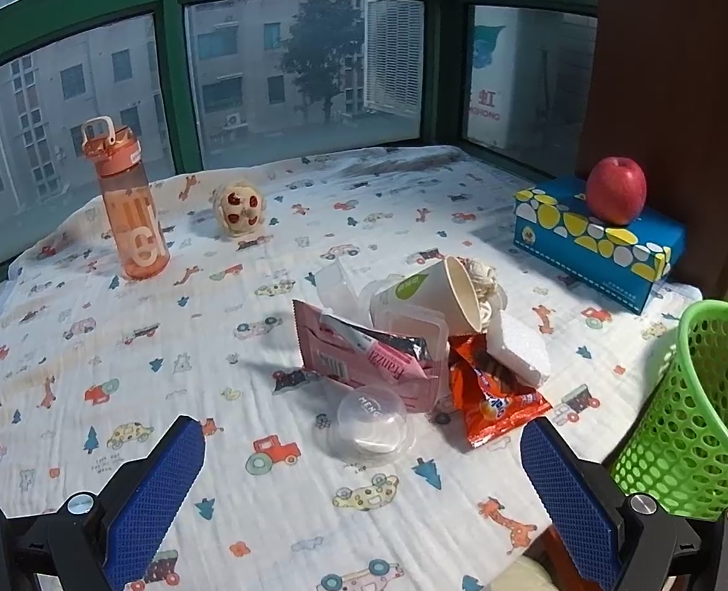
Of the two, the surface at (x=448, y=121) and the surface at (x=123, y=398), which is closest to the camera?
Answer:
surface at (x=123, y=398)
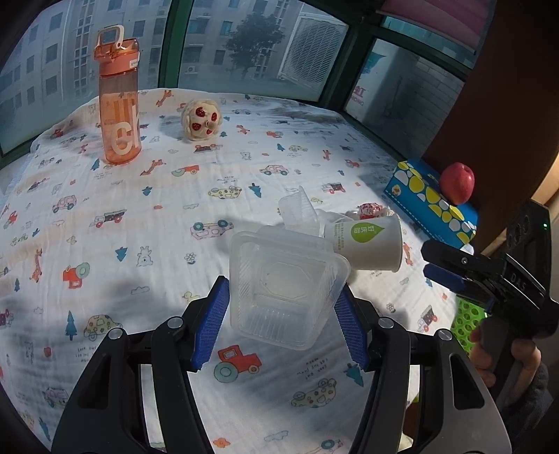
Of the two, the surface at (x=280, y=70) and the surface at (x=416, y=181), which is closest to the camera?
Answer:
surface at (x=416, y=181)
